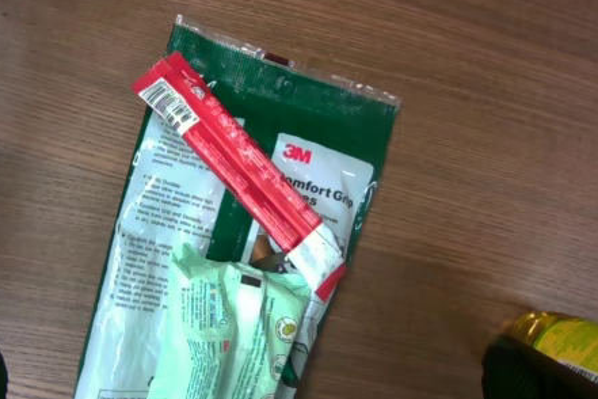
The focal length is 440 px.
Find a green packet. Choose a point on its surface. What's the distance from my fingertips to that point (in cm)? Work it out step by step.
Where the fingertips would meet: pixel (251, 364), depth ≈ 9.5 cm
Green packet: pixel (236, 304), depth ≈ 22.0 cm
Ahead = object depth − fingertip depth = 22.0 − 9.5 = 12.5 cm
Right of the fingertips ≈ -0.9 cm
Down from the fingertips ≈ 1.4 cm
Distance = √(ahead² + right² + down²) = √(12.5² + (-0.9)² + 1.4²) = 12.6 cm
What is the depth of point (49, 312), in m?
0.244
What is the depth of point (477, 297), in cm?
27.6
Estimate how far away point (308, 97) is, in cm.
25.9
